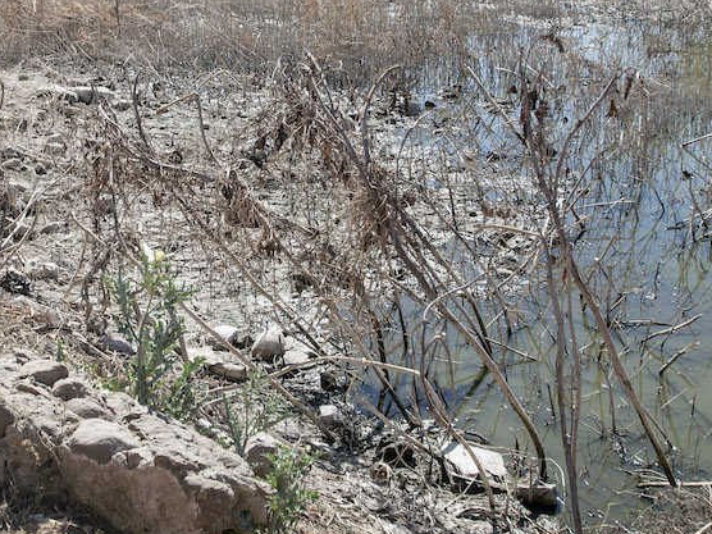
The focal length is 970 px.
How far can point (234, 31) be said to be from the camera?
41.0 ft

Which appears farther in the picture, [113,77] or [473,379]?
[113,77]

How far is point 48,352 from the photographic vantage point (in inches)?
214

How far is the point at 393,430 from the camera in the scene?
5.13 metres

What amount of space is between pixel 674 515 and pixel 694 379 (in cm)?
234

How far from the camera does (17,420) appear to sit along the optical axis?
3763mm

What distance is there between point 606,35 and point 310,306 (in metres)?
11.0

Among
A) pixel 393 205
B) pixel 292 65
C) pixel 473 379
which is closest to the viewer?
pixel 393 205

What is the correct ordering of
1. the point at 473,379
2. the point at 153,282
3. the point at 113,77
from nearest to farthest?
the point at 153,282 → the point at 473,379 → the point at 113,77

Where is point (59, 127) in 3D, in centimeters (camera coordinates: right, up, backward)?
(-315, 149, -993)

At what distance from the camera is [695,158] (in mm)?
10192

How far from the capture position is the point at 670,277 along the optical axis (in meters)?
8.44

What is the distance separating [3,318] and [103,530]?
257cm

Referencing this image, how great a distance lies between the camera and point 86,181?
6482mm

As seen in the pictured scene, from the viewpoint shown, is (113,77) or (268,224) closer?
(268,224)

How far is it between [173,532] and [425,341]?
356 centimetres

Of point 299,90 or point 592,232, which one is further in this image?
point 592,232

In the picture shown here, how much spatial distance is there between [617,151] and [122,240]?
624cm

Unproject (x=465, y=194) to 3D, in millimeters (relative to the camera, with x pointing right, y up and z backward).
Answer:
(923, 642, -8603)

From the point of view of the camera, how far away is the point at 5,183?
736 centimetres

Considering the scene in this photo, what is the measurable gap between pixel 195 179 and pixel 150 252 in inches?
24.8

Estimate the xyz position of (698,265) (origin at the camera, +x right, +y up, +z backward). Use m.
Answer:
(2.83, 0.03, -8.67)

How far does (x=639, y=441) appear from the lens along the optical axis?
240 inches
